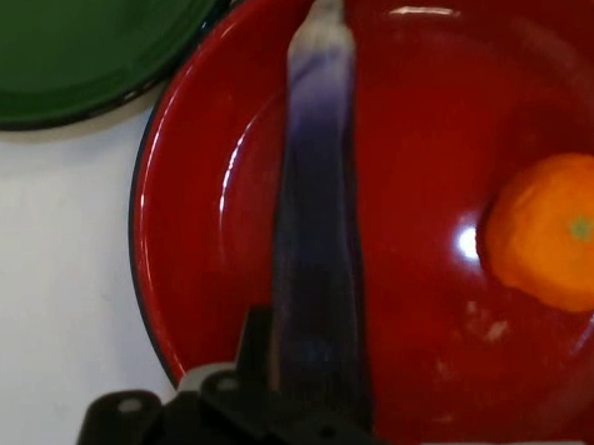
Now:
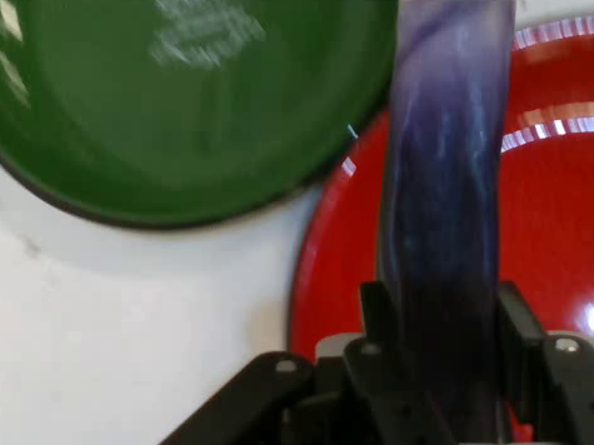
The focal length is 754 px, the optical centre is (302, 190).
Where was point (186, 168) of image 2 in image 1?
[46, 77]
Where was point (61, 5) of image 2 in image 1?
out of view
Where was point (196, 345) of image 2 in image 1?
[56, 240]
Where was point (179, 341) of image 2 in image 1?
[39, 237]
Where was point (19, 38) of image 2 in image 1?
out of view
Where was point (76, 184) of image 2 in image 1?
out of view
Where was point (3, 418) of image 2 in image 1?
out of view
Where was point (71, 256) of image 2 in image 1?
out of view
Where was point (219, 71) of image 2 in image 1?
out of view
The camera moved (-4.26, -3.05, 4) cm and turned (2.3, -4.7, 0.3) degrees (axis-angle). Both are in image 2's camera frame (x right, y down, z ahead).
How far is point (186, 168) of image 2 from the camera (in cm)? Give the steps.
Same point in image 1: (46, 77)
Lens distortion: small
Without the rotation = (46, 77) rotated by (-2.3, 4.7, -0.3) degrees = (114, 111)
Disparity in x = 114 − 186 = -72 px
Pixels from centre = 114 − 302 = -188 px
Depth = (focal length × move right − pixels from centre × move ahead) ÷ disparity = (754 × (-4.26) − (-188) × 4) ÷ (-72) = (-3212.04 − (-752)) ÷ (-72) = -2460.04 ÷ (-72) = 34.2 cm
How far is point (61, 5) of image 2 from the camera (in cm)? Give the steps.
Same point in image 1: out of view, so can't triangulate
Estimated depth ≈ 37.8 cm
